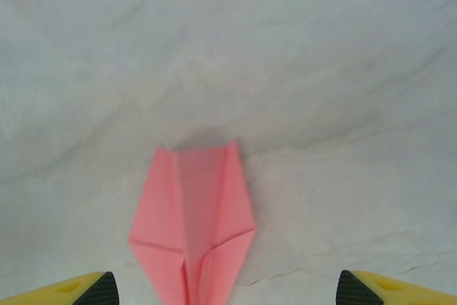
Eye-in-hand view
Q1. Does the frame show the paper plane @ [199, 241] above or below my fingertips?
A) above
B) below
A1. A)

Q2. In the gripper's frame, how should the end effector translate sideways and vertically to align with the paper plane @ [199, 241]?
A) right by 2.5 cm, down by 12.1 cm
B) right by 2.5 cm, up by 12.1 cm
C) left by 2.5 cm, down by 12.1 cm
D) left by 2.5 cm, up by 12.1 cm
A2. C)

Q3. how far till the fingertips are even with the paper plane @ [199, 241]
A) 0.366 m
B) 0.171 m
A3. B)

